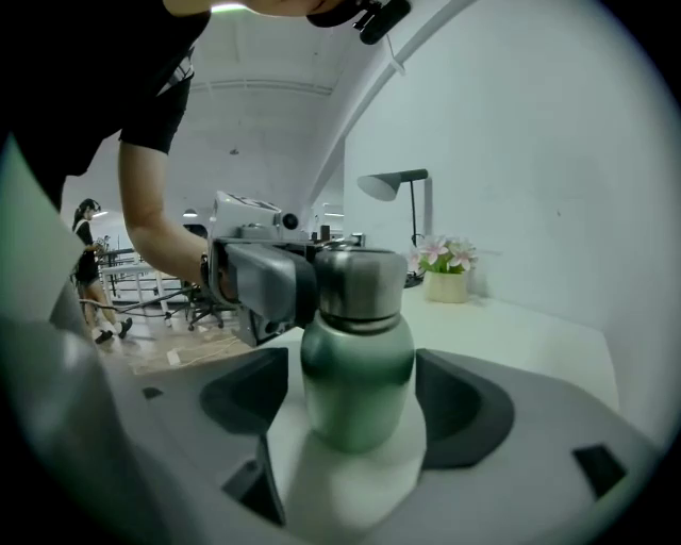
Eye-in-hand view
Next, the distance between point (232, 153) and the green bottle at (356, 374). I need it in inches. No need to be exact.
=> 179 in
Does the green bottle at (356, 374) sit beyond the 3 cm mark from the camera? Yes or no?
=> yes
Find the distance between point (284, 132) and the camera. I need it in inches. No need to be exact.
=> 108 in
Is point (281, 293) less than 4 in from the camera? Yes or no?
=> yes
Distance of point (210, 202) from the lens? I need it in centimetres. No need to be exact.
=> 368 cm
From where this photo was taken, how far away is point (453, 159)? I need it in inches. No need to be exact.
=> 18 in
